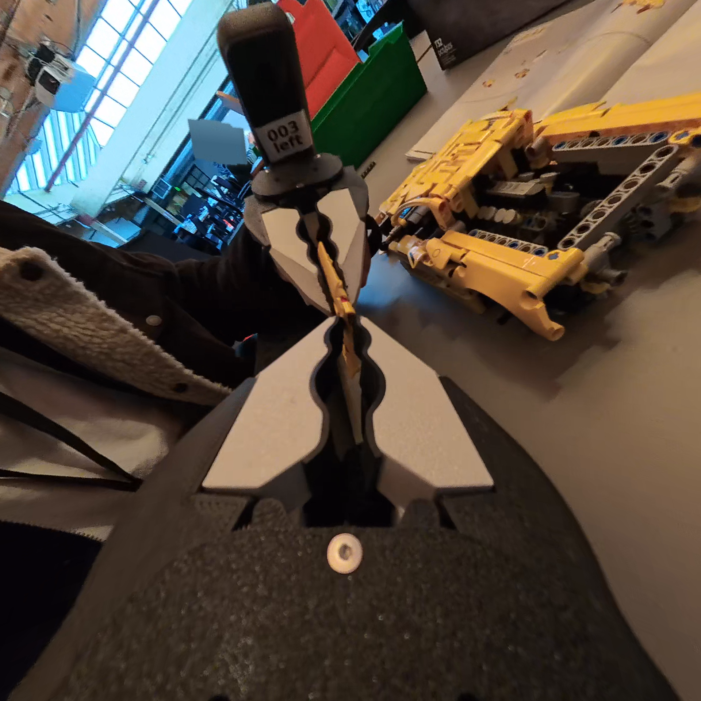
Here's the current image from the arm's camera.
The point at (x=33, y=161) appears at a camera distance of 441.0 centimeters.
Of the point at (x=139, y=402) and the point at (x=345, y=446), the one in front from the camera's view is the point at (x=345, y=446).
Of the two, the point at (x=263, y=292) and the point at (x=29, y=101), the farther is the point at (x=29, y=101).
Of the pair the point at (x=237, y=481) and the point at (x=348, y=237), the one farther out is the point at (x=348, y=237).
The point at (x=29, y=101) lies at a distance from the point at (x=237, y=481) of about 582.2 centimeters.
